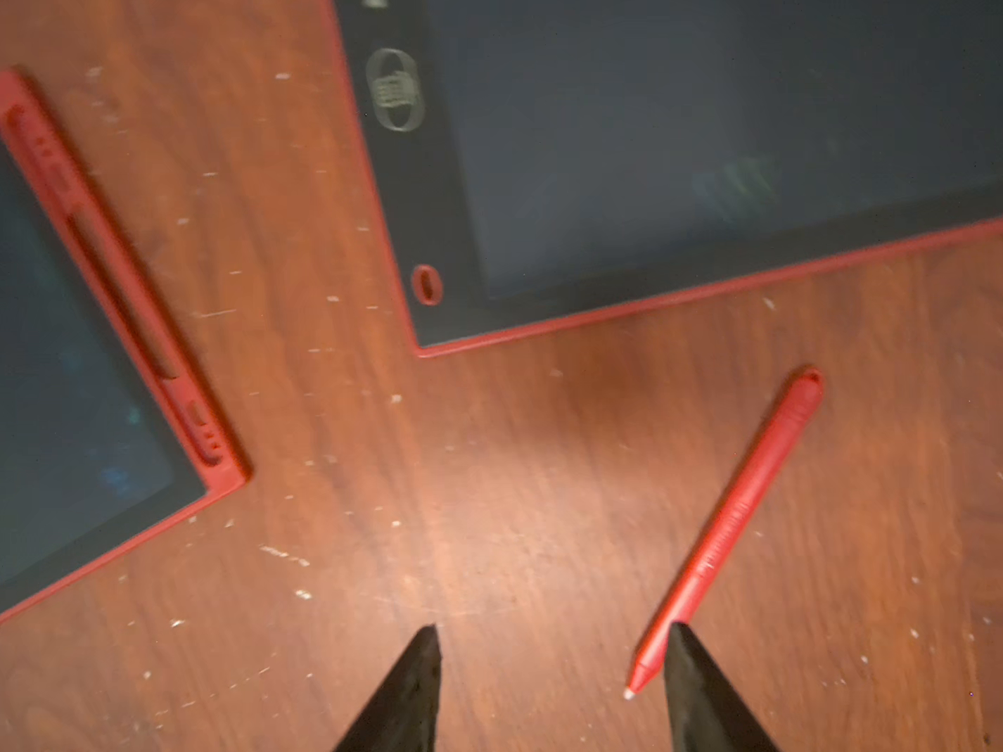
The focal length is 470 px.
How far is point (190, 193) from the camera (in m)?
0.146
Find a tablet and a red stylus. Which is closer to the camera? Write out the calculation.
Tablet: at (66, 437), depth ≈ 16.5 cm
Red stylus: at (802, 397), depth ≈ 13.6 cm
Depths: 13.6 < 16.5
Answer: red stylus
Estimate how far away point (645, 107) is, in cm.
12.9
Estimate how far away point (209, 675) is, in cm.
17.9
